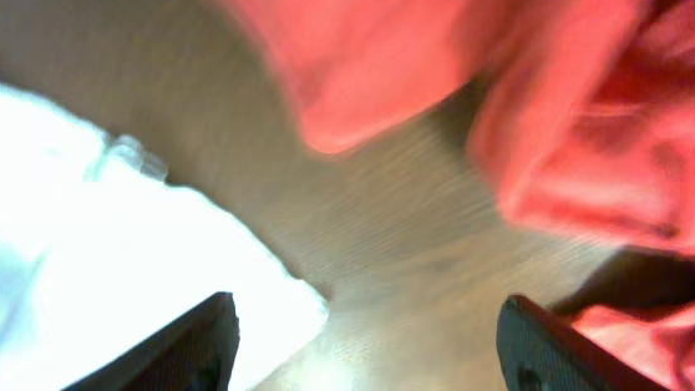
Consider the white cloth at pixel 90,234. Is the red garment at pixel 615,30 to its right or its left in the image?

right

Which vertical image direction should the gripper follow to keep its distance from the red garment at pixel 615,30?

down

depth check: moving the red garment at pixel 615,30 to the white cloth at pixel 90,234, does it go closer to the camera or farther from it?

farther

To get the red garment at pixel 615,30 onto the white cloth at pixel 90,234, is the required image direction down or up?

down

